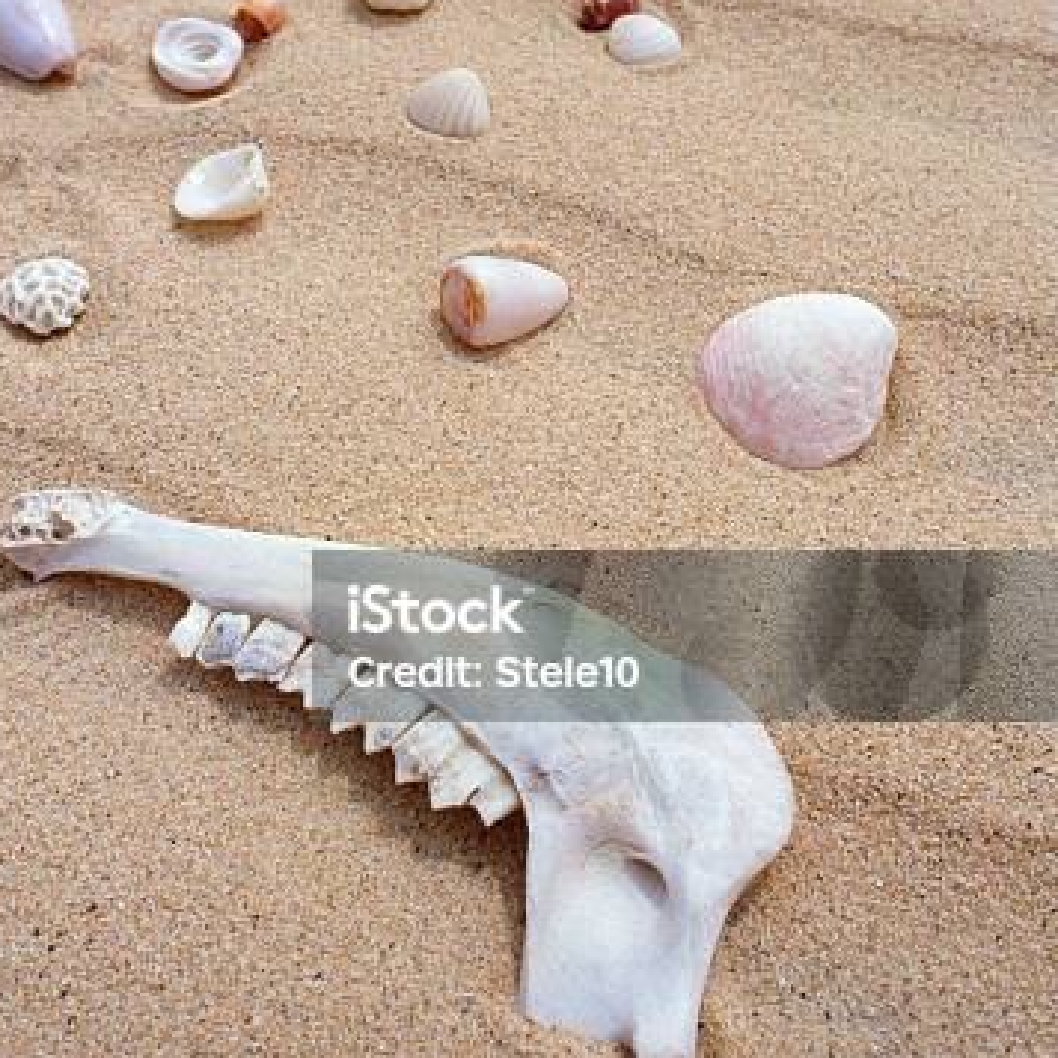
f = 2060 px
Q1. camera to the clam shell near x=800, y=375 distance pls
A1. The clam shell near x=800, y=375 lies at roughly 43.1 cm from the camera.

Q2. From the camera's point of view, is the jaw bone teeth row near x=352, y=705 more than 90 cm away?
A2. no

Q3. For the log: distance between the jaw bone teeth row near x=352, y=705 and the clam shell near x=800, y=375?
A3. The clam shell near x=800, y=375 lies at a distance from the jaw bone teeth row near x=352, y=705 of about 11.8 cm.

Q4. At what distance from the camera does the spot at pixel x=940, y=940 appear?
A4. The camera is separated from the spot at pixel x=940, y=940 by 36.6 cm.

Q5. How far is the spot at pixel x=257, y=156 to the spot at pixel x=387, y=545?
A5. The distance from the spot at pixel x=257, y=156 to the spot at pixel x=387, y=545 is 11.4 cm.

